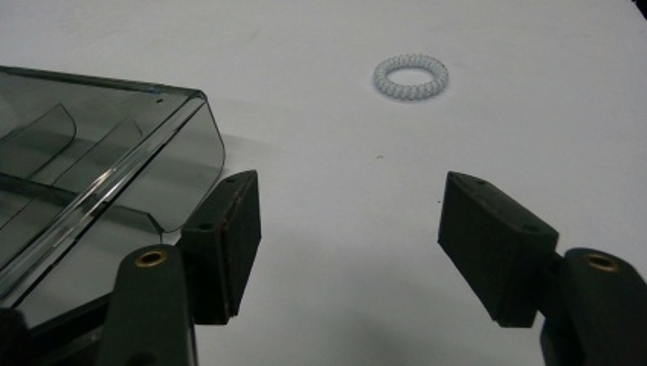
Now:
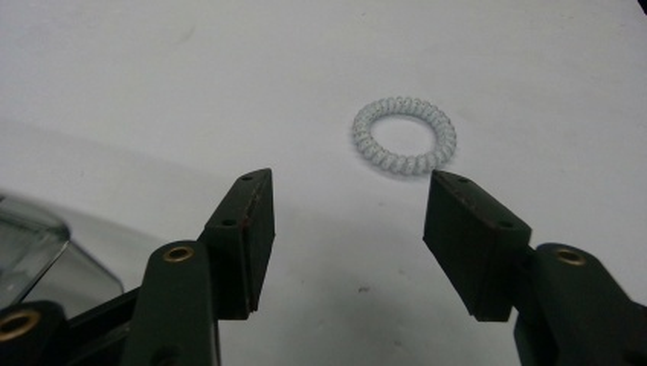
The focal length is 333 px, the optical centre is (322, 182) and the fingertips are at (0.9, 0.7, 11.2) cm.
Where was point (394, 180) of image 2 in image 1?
[404, 103]
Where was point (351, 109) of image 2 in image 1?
[373, 66]
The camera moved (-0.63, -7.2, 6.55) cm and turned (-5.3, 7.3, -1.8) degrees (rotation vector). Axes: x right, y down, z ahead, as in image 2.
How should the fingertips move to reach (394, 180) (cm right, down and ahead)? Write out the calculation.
Same point in image 1: (404, 103)
Lens distortion: small
Without the rotation = (404, 103) rotated by (5.3, -7.3, 1.8) degrees = (365, 74)
Shift in y = 74 - 180 = -106 px
Pixels from centre = 74 - 182 = -108 px
Depth = (focal length * move down - pixels from centre * move ahead) / shift = (333 * (-7.2) - (-108) * 6.55) / (-106) = (-2397.6 - (-707.4)) / (-106) = -1690.2 / (-106) = 15.9 cm
Right of the camera = (x - centre x) * depth / focal length = (394 - 322) * 15.9 / 333 = 3.4 cm
Down from the camera = (y - centre y) * depth / focal length = (180 - 182) * 15.9 / 333 = -0.1 cm
Offset = (right, down, depth) - fingertips = (3.4, -0.1, 15.9) - (0.9, 0.7, 11.2) = (2.5, -0.8, 4.7) cm
Would the fingertips close on that exact spot? no
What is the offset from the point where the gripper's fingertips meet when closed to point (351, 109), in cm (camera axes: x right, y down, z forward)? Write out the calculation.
Same point in image 1: (373, 66)
Lens distortion: small
Without the rotation = (373, 66) rotated by (5.3, -7.3, 1.8) degrees = (335, 33)
Shift in y = 33 - 109 = -76 px
Pixels from centre = 33 - 182 = -149 px
Depth = (focal length * move down - pixels from centre * move ahead) / shift = (333 * (-7.2) - (-149) * 6.55) / (-76) = (-2397.6 - (-975.95)) / (-76) = -1421.65 / (-76) = 18.7 cm
Right of the camera = (x - centre x) * depth / focal length = (351 - 322) * 18.7 / 333 = 1.6 cm
Down from the camera = (y - centre y) * depth / focal length = (109 - 182) * 18.7 / 333 = -4.1 cm
Offset = (right, down, depth) - fingertips = (1.6, -4.1, 18.7) - (0.9, 0.7, 11.2) = (0.7, -4.8, 7.5) cm
Would the fingertips close on that exact spot? no
